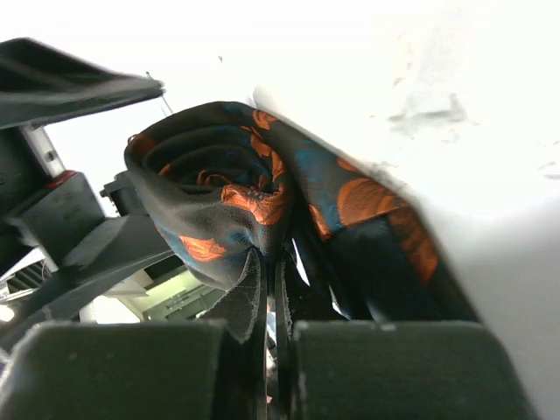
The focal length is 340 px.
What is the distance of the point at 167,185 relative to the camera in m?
0.137

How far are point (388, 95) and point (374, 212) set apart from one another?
2.7cm

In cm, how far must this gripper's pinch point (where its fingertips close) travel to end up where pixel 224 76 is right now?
9.2

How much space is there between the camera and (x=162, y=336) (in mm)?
34

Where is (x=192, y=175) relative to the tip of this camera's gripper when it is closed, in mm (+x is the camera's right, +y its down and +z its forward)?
(-36, -36, 1)

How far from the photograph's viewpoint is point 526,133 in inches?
1.74

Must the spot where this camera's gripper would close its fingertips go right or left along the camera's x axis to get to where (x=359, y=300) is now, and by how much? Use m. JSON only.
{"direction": "right", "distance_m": 0.024}

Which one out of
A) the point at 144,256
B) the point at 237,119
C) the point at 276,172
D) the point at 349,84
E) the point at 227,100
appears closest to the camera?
the point at 349,84

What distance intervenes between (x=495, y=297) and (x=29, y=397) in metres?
0.072

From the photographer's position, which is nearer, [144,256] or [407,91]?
[407,91]

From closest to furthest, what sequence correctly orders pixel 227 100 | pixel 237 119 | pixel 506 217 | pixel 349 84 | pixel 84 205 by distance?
pixel 506 217 → pixel 349 84 → pixel 237 119 → pixel 227 100 → pixel 84 205

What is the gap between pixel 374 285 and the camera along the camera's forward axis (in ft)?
0.281

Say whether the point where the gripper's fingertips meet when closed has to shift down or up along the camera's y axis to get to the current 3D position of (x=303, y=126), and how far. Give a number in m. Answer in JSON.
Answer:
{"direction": "up", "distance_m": 0.047}

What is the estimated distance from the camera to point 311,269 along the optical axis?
0.374 feet

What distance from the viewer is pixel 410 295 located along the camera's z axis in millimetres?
78

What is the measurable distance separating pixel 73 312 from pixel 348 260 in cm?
18.2

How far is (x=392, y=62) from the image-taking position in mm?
60

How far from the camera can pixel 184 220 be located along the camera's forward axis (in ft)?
0.448

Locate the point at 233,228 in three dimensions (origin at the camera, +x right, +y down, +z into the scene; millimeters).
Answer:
(-17, 7, 131)

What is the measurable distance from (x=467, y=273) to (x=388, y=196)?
23 mm

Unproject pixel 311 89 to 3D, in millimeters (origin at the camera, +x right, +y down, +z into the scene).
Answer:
(9, -33, 92)

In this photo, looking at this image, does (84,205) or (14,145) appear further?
(84,205)

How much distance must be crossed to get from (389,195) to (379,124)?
0.055ft

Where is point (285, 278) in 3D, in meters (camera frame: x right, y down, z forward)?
(0.002, 0.021, 0.108)

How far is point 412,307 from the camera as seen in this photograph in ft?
0.257

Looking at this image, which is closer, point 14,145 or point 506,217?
point 506,217

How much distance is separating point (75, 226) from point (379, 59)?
0.218m
